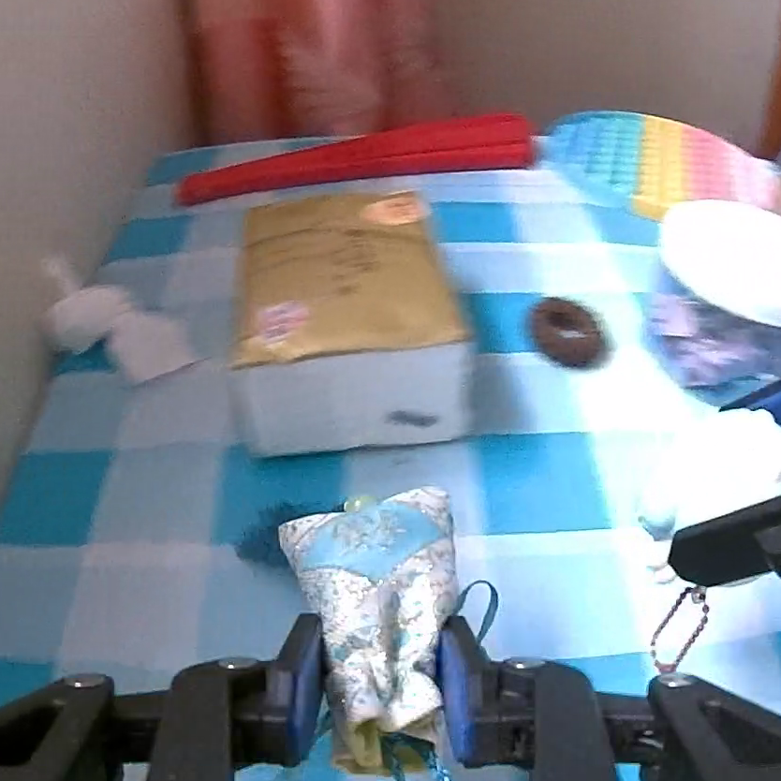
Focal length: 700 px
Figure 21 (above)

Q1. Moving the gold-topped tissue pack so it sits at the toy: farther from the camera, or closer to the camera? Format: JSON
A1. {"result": "closer"}

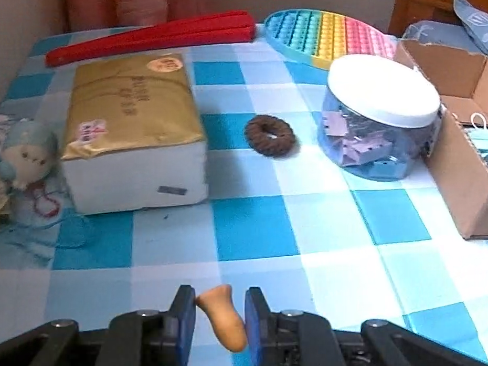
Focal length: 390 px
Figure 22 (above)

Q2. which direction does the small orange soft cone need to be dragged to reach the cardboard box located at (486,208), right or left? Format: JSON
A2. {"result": "right"}

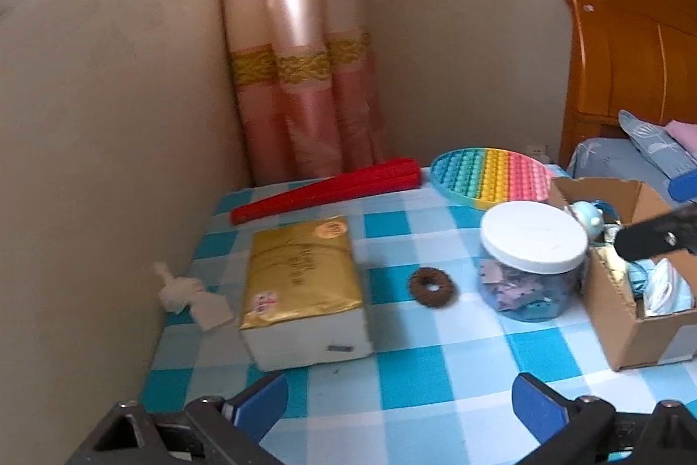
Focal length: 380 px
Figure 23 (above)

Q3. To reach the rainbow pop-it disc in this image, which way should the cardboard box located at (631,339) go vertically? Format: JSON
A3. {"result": "up"}

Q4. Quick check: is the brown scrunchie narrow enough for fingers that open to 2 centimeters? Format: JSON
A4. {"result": false}

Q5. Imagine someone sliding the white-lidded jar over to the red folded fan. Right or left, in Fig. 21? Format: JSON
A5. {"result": "left"}

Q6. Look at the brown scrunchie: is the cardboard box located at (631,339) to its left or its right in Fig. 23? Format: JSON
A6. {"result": "right"}

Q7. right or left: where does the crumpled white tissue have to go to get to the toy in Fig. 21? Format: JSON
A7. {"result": "right"}

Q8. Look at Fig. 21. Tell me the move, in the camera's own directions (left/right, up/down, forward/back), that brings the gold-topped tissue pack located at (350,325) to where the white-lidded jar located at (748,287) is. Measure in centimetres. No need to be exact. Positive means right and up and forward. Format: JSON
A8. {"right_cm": 18, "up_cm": 3, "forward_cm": 1}

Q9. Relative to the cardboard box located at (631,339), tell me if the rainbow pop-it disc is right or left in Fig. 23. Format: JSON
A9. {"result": "left"}

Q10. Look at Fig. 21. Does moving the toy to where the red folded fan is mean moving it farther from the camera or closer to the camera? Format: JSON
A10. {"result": "farther"}

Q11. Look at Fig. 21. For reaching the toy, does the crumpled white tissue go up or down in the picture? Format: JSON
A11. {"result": "down"}

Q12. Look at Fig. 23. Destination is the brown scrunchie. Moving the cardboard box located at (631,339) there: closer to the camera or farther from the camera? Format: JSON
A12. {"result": "farther"}

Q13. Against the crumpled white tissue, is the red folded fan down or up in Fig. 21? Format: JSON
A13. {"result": "up"}

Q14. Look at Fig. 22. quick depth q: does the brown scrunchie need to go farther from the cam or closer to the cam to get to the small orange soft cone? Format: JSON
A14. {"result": "closer"}

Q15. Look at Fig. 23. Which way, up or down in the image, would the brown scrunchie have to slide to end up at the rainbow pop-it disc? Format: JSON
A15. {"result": "up"}

